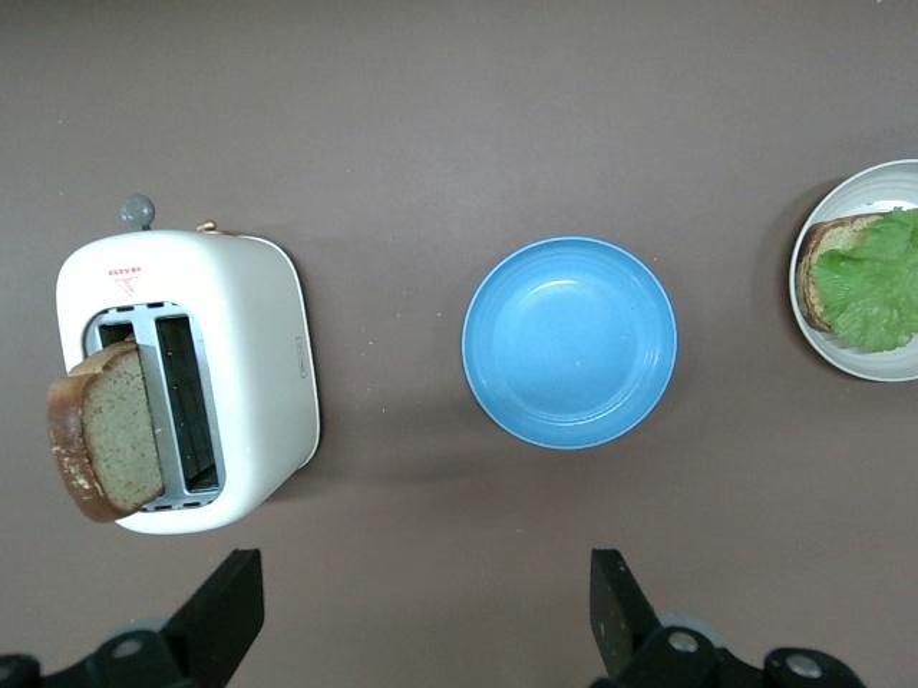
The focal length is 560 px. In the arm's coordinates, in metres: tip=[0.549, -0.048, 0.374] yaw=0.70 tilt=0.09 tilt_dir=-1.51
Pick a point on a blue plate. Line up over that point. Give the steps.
Blue plate: pixel (568, 333)
Where the gripper would land: (472, 355)
Gap right in the picture ≈ 0.091 m
Gap up in the picture ≈ 0.018 m
Picture right, in the arm's axes = (cos(yaw), sin(yaw)) = (cos(0.70), sin(0.70)) = (0.765, 0.644)
Picture up, in the arm's axes = (-sin(yaw), cos(yaw)) = (-0.644, 0.765)
Move = gap right × picture right + gap up × picture up = 0.091 × (0.765, 0.644) + 0.018 × (-0.644, 0.765) = (0.058, 0.072) m
Goal = tip + move = (0.549, -0.048) + (0.058, 0.072) = (0.607, 0.024) m
Length of the move = √(0.058² + 0.072²) = 0.092 m
Already lined up (within 0.02 m)? 0.092 ≥ 0.02, so no
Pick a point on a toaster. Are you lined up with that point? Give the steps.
Toaster: pixel (208, 300)
Where the gripper would land: (472, 355)
Gap right in the picture ≈ -0.178 m
Gap up in the picture ≈ 0.065 m
Picture right, in the arm's axes = (cos(yaw), sin(yaw)) = (cos(0.70), sin(0.70)) = (0.765, 0.644)
Picture up, in the arm's axes = (-sin(yaw), cos(yaw)) = (-0.644, 0.765)
Move = gap right × picture right + gap up × picture up = -0.178 × (0.765, 0.644) + 0.065 × (-0.644, 0.765) = (-0.178, -0.065) m
Goal = tip + move = (0.549, -0.048) + (-0.178, -0.065) = (0.371, -0.113) m
Length of the move = √((-0.178)² + (-0.065)²) = 0.189 m
Lined up (within 0.02 m)? 0.189 ≥ 0.02, so no
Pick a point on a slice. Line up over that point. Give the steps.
Slice: pixel (101, 426)
Where the gripper would land: (472, 355)
Gap right in the picture ≈ -0.224 m
Gap up in the picture ≈ -0.009 m
Picture right, in the arm's axes = (cos(yaw), sin(yaw)) = (cos(0.70), sin(0.70)) = (0.765, 0.644)
Picture up, in the arm's axes = (-sin(yaw), cos(yaw)) = (-0.644, 0.765)
Move = gap right × picture right + gap up × picture up = -0.224 × (0.765, 0.644) + (-0.009) × (-0.644, 0.765) = (-0.166, -0.151) m
Goal = tip + move = (0.549, -0.048) + (-0.166, -0.151) = (0.383, -0.199) m
Length of the move = √((-0.166)² + (-0.151)²) = 0.224 m
Already lined up (within 0.02 m)? 0.224 ≥ 0.02, so no
